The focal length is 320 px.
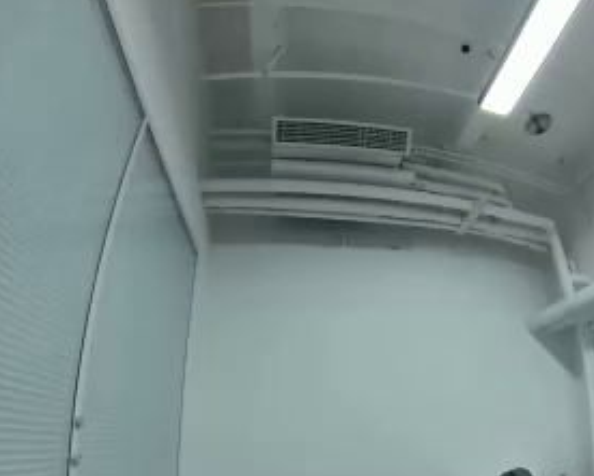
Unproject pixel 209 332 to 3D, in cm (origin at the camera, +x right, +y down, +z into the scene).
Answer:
(-61.8, 64.2, 216.6)

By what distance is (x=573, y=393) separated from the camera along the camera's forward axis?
218.2 cm

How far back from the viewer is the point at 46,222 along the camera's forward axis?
0.740m

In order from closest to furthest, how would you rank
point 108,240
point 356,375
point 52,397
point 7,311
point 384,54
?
point 7,311, point 52,397, point 108,240, point 356,375, point 384,54

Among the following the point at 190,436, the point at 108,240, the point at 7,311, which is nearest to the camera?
the point at 7,311

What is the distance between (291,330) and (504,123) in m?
2.384

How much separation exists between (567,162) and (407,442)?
2863 millimetres

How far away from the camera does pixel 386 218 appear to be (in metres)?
2.636

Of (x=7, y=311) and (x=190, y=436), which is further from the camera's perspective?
(x=190, y=436)

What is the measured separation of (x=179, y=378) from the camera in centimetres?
171.7

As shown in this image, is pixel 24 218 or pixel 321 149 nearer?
pixel 24 218

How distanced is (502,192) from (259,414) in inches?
103.00

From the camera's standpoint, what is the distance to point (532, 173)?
276.4 centimetres

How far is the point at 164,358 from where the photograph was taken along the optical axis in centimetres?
152.2

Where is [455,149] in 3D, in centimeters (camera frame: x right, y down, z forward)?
(130.9, -79.7, 272.0)

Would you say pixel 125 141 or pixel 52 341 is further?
pixel 125 141

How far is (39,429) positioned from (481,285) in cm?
315.3

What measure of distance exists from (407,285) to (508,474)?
5.293ft

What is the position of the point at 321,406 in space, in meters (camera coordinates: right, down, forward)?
(0.173, 1.091, 1.930)

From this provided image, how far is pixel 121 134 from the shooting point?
1.194 meters

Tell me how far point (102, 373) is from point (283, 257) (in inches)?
73.94

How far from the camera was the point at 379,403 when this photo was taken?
1980 mm

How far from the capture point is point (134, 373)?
114.8cm
